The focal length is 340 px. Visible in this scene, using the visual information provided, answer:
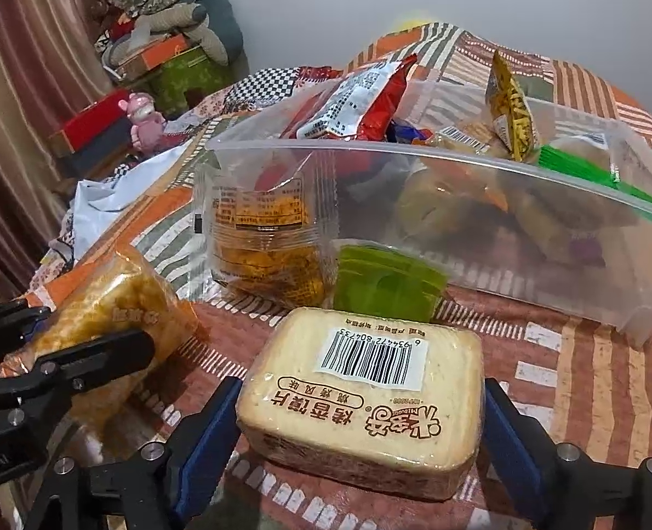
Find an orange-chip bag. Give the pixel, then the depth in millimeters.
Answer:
(264,241), 151 millimeters

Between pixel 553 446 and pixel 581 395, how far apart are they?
2.68 inches

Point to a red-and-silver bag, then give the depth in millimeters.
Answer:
(361, 98), 174 millimeters

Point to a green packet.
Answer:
(384, 284)

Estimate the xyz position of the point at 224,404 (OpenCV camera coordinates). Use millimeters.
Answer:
(-32, 41, 94)

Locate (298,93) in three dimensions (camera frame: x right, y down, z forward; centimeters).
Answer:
(-2.3, -13.1, 23.7)

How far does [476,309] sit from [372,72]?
0.152 m

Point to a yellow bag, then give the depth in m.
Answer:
(510, 109), 0.154 m

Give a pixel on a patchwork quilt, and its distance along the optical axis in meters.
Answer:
(641, 372), 0.108 meters

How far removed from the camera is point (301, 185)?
152 mm

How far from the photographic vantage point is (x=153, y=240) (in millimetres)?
250

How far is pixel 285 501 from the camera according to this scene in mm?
99

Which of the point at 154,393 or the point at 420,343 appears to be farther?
the point at 154,393

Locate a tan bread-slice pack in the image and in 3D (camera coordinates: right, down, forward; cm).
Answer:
(367,398), at (1.2, 3.8, 9.2)

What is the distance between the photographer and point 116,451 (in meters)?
0.121

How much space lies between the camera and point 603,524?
63mm

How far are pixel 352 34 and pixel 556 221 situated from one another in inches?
60.92

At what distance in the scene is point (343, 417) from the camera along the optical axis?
8.8cm

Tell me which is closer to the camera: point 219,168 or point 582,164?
point 582,164

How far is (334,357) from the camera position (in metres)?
0.107

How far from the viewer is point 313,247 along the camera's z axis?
0.158m

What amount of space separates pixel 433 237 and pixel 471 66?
503 mm

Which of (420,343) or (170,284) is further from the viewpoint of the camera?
(170,284)
